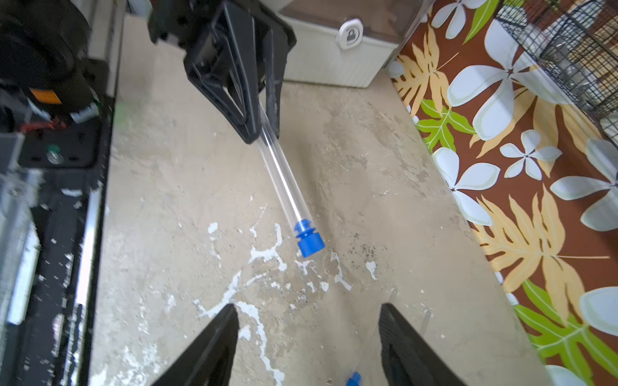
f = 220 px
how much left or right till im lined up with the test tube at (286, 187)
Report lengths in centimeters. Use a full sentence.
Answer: The sideways correction needed to align the end effector with the test tube at (286, 187) is 1.5 cm to the left.
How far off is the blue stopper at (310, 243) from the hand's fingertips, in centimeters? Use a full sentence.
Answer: The distance separating the blue stopper at (310, 243) from the fingertips is 4.1 cm.
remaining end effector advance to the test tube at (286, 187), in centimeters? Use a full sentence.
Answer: The approach-axis offset between the TCP and the test tube at (286, 187) is 6.6 cm.
